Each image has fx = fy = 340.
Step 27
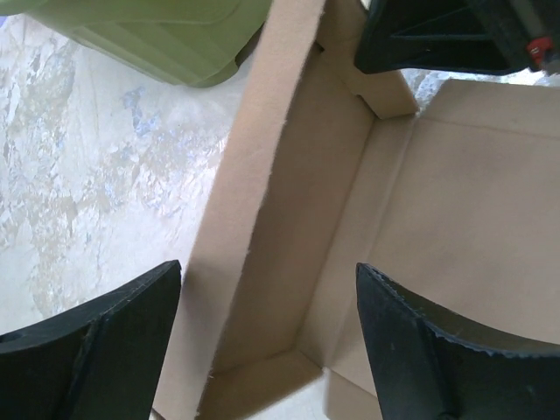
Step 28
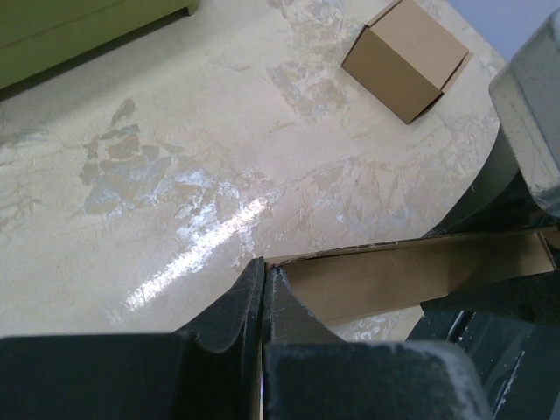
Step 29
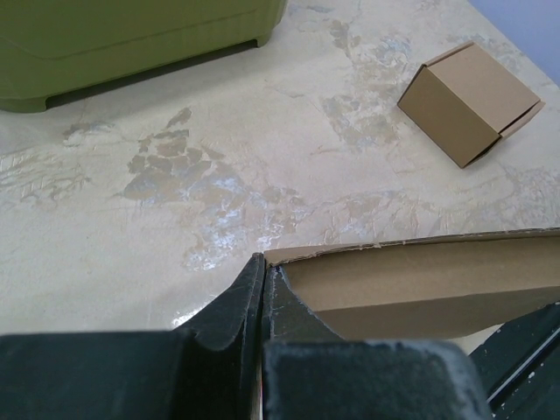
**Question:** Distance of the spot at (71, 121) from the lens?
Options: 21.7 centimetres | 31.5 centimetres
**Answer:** 31.5 centimetres

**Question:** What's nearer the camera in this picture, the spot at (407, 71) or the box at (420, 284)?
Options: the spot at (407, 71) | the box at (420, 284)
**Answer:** the box at (420, 284)

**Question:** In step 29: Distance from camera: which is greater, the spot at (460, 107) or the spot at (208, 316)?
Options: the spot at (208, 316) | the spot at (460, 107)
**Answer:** the spot at (460, 107)

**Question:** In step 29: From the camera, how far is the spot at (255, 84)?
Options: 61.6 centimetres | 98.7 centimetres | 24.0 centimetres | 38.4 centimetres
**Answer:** 38.4 centimetres

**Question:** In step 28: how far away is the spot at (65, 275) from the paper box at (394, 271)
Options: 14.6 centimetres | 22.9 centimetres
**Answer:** 22.9 centimetres

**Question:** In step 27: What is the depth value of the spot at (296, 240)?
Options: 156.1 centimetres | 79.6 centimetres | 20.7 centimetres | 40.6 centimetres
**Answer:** 20.7 centimetres

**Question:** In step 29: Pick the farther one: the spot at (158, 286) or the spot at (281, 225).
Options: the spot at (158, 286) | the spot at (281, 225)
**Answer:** the spot at (281, 225)

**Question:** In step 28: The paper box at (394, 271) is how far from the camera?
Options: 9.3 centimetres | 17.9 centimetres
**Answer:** 17.9 centimetres

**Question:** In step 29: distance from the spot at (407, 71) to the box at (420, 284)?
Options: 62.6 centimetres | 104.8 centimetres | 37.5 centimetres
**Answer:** 37.5 centimetres

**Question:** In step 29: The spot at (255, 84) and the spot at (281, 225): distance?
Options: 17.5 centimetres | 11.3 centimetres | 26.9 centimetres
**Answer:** 17.5 centimetres

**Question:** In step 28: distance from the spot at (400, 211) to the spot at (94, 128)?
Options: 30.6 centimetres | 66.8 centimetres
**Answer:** 30.6 centimetres

